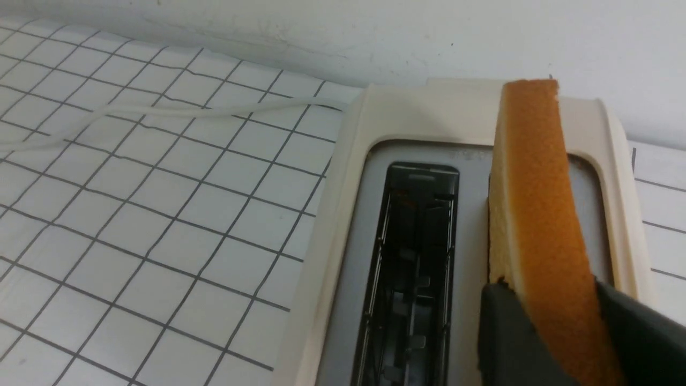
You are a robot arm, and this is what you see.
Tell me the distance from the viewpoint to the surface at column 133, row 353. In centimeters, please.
about 33.8cm
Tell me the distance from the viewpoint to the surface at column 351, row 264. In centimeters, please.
about 17.1cm
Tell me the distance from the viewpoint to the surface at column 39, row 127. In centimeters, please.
about 50.1cm
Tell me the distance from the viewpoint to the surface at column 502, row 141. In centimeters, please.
about 12.9cm
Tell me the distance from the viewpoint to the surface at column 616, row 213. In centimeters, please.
about 16.7cm
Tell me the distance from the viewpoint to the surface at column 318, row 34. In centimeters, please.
about 44.8cm
